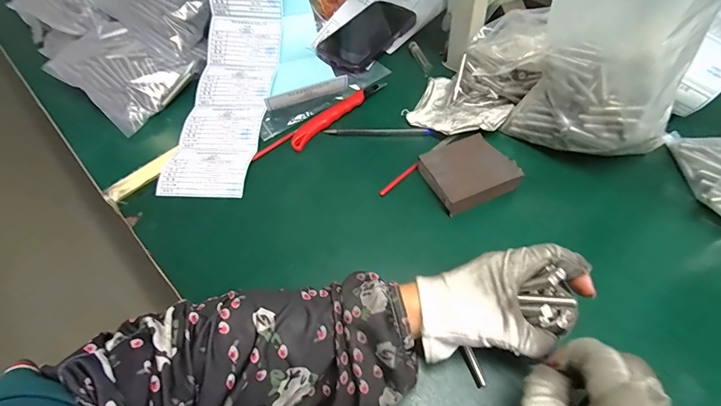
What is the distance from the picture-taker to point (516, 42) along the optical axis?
1.439ft

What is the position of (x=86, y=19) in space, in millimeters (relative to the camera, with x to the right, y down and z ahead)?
(-404, -271, 554)

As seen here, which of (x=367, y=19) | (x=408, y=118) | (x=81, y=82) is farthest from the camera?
(x=367, y=19)

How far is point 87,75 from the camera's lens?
1.700 feet

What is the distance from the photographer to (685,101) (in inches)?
15.73

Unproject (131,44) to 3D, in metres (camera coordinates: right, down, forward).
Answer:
(-0.322, -0.223, 0.529)

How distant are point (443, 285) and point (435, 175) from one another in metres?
0.14

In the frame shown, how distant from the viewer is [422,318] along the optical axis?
0.27 m

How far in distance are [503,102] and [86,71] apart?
56.1 cm

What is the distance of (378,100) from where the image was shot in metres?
0.54

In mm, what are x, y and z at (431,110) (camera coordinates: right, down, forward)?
(89, -116, 468)

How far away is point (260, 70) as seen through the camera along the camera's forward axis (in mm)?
515

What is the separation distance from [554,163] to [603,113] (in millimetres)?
97

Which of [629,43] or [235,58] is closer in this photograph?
[629,43]

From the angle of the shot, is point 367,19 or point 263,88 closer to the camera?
point 263,88

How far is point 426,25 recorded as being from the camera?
57.0 cm

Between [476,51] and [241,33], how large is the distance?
324 mm

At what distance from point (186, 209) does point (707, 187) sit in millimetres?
528

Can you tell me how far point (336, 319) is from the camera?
263 millimetres

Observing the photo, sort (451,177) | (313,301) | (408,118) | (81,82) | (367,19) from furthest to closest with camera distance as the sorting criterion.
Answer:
1. (367,19)
2. (81,82)
3. (408,118)
4. (451,177)
5. (313,301)

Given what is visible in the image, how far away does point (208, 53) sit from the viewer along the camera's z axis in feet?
1.73

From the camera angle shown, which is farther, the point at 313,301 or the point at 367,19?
the point at 367,19

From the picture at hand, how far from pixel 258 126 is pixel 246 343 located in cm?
29.2
